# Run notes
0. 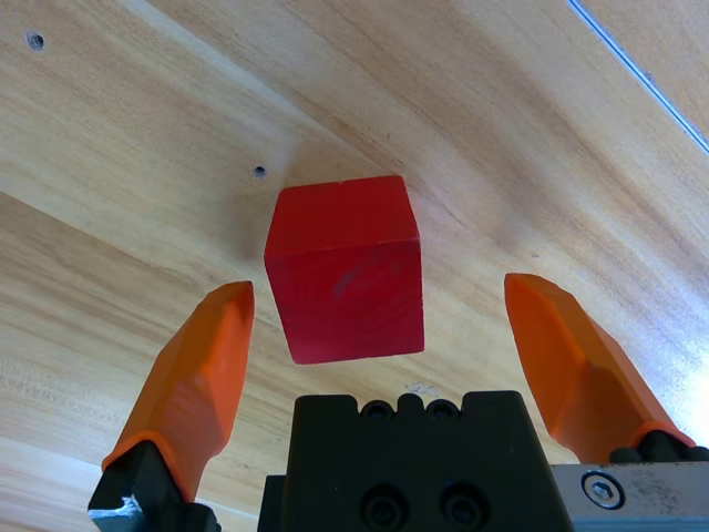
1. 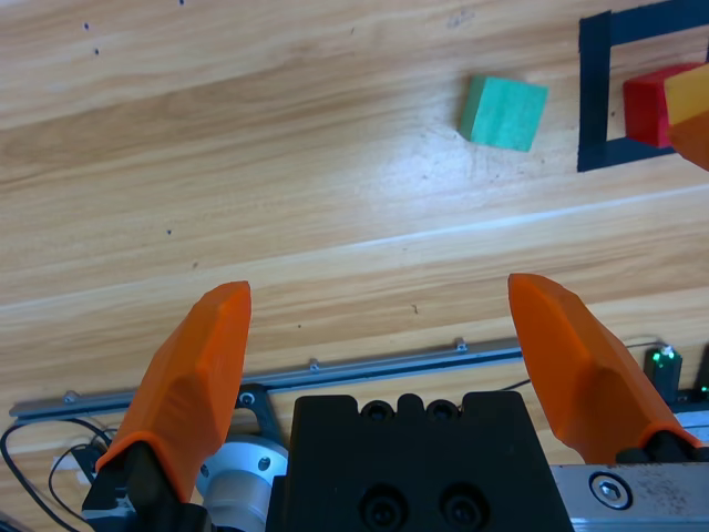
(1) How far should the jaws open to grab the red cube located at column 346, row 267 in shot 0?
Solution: That'd be about 1.5 inches.
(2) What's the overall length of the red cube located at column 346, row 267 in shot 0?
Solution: around 2.2 inches
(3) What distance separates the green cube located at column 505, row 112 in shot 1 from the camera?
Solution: Close to 10.7 inches.
